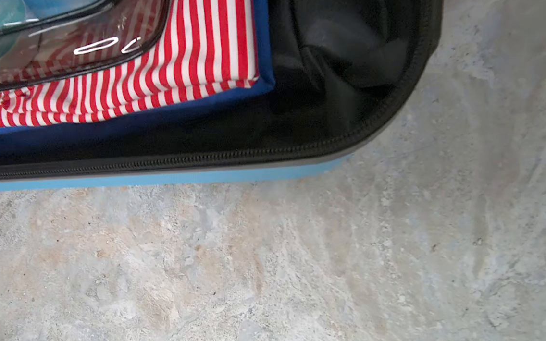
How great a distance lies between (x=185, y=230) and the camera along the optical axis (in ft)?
0.826

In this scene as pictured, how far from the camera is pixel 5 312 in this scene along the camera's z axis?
261 mm

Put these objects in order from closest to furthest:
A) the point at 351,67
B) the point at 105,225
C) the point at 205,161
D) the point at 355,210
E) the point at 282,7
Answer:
the point at 205,161
the point at 351,67
the point at 282,7
the point at 355,210
the point at 105,225

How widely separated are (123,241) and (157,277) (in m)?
0.044

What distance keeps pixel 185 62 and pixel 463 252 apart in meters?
0.201

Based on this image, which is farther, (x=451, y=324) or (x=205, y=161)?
(x=451, y=324)

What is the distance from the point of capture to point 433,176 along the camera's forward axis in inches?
9.32

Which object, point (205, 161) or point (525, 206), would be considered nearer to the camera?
point (205, 161)

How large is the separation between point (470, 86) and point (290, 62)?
115mm

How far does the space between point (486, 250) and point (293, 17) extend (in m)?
0.177

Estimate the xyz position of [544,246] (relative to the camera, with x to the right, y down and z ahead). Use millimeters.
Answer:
(153, 43, 222)

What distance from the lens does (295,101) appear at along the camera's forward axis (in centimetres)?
22.8

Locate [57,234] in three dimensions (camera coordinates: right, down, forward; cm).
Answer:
(-20.3, 5.5, 26.7)

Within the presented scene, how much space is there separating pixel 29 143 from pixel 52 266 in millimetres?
113

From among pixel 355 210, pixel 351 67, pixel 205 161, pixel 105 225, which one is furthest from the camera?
pixel 105 225

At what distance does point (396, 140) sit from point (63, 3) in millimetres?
221

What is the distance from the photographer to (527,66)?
242 millimetres

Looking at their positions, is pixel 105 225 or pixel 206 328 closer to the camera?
pixel 206 328

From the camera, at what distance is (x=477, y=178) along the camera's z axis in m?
0.233

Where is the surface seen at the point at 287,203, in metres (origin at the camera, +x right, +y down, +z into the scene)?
(0.009, 0.024, 0.245)

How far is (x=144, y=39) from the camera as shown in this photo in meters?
0.201

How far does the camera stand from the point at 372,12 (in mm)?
200

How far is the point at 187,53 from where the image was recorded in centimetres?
19.6
